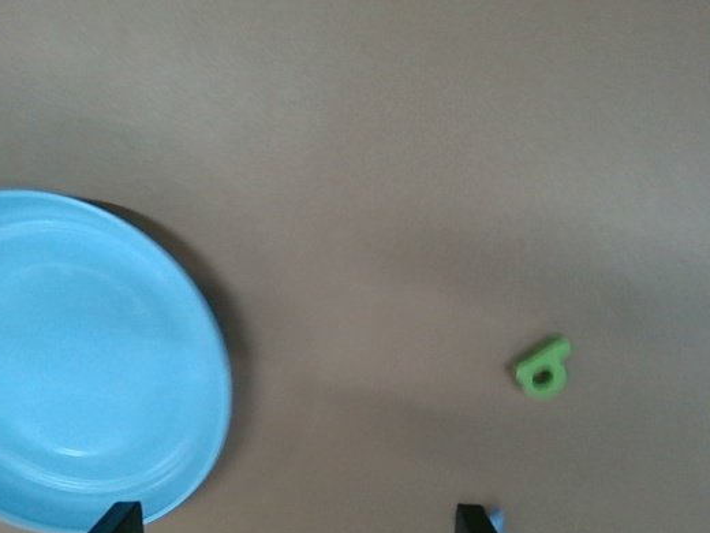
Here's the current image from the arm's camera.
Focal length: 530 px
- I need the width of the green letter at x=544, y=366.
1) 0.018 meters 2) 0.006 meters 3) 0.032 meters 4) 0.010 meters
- 3
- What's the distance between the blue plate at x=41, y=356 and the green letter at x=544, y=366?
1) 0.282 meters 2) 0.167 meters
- 1
